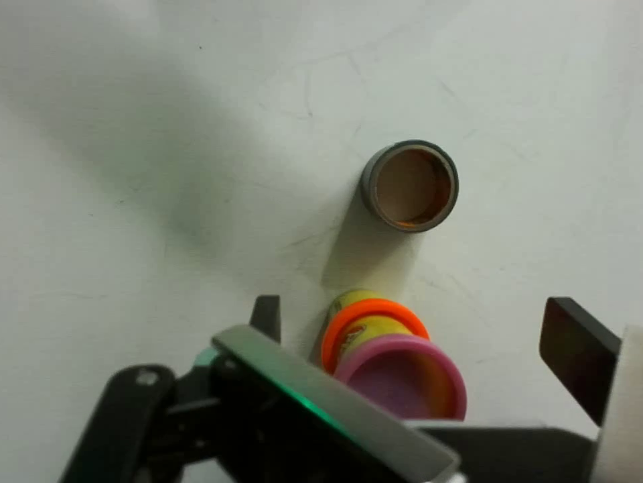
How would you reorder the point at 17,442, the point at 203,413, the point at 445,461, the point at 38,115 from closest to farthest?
the point at 445,461 → the point at 203,413 → the point at 38,115 → the point at 17,442

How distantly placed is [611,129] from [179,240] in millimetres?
247

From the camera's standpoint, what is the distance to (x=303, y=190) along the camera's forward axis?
26.9 cm

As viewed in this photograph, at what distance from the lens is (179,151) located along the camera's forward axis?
10.29 inches

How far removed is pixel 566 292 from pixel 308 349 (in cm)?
15.5

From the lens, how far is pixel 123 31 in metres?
0.251

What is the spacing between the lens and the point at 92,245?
0.871 ft

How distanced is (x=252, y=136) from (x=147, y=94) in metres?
0.058

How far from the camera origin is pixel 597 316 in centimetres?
29.1

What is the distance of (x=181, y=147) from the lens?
10.28 inches

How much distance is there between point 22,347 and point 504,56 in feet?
1.006

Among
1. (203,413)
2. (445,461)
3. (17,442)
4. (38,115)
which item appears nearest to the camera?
(445,461)

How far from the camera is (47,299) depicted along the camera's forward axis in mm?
268

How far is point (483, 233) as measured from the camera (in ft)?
0.916

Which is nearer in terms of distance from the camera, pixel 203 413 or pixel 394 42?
pixel 203 413

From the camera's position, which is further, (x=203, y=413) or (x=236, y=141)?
(x=236, y=141)

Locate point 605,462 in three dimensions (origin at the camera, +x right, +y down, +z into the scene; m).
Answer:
(0.042, 0.033, 0.073)

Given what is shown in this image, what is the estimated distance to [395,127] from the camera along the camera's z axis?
0.267 m

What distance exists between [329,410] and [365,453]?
0.037 ft

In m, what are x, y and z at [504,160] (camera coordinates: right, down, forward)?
(0.101, -0.045, 0.274)

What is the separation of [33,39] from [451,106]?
0.218 m

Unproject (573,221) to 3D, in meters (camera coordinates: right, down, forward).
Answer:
(0.144, -0.012, 0.282)

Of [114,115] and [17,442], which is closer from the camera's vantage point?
[114,115]
